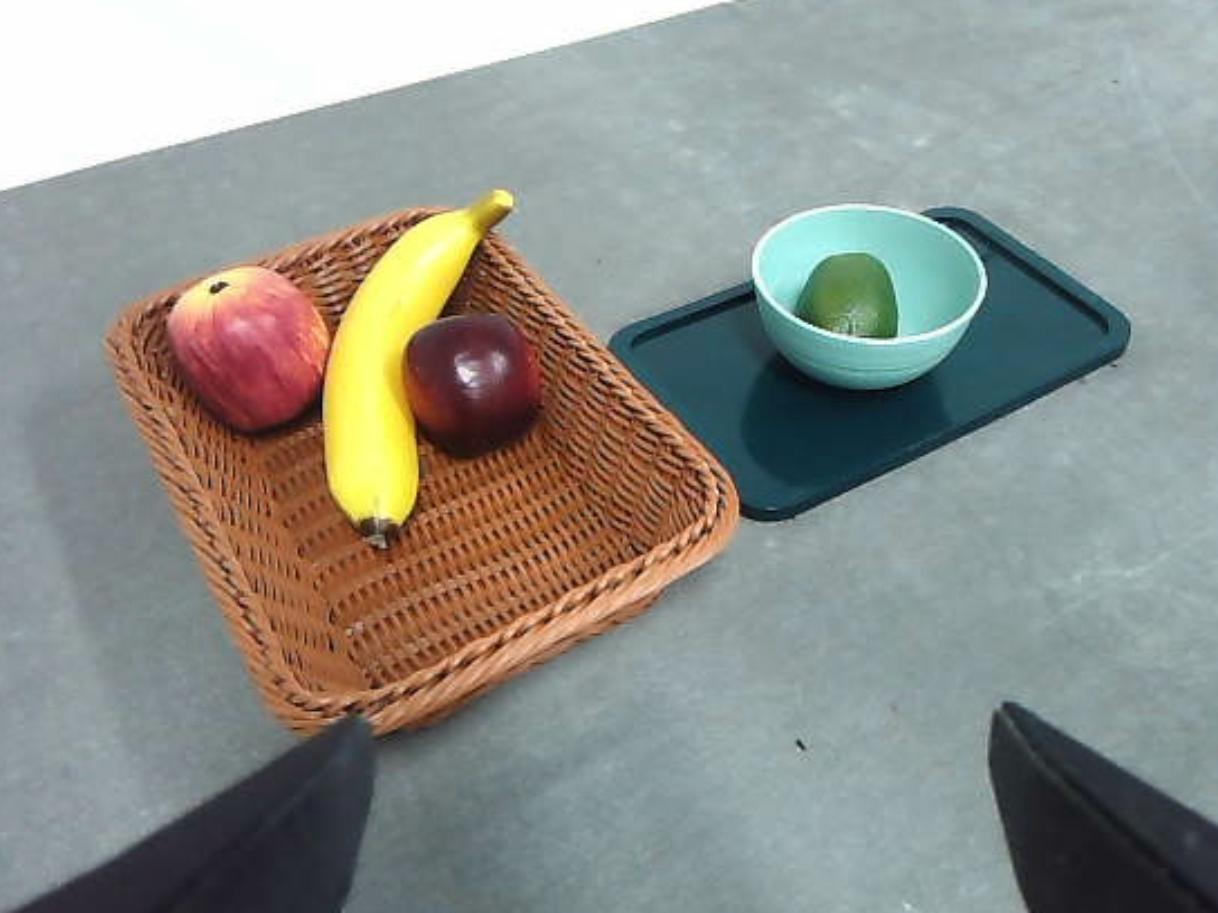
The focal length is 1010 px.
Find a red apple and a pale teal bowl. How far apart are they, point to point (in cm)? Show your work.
Red apple: at (249, 336), depth ≈ 47.2 cm
Pale teal bowl: at (934, 269), depth ≈ 55.5 cm
Gap in the image plane ≈ 34.1 cm
Depth gap = 55.5 - 47.2 = 8.3 cm
Straight-line distance = sqrt(gap in the image plane^2 + depth gap^2) = sqrt(34.1^2 + 8.3^2) = 35.1 cm
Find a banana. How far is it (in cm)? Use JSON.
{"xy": [368, 419], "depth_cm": 46.9}
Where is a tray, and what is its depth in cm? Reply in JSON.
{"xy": [795, 441], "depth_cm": 52.4}
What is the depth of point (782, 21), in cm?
87.6
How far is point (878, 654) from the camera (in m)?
0.439
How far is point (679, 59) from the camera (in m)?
0.831
